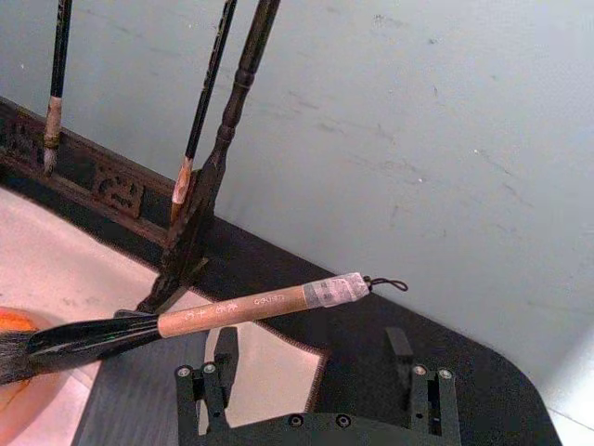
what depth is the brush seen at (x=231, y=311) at 0.194 m.
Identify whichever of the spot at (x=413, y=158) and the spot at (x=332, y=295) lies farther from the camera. The spot at (x=413, y=158).
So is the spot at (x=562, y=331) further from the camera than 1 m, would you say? No.
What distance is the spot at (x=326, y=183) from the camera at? 0.441 m.
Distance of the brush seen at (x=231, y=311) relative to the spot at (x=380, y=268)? 0.300 m.
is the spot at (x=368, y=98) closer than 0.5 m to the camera Yes.
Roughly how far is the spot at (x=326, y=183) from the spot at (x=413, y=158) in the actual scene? 0.103 m.
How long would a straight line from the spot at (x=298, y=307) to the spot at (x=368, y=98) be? 0.281 m.
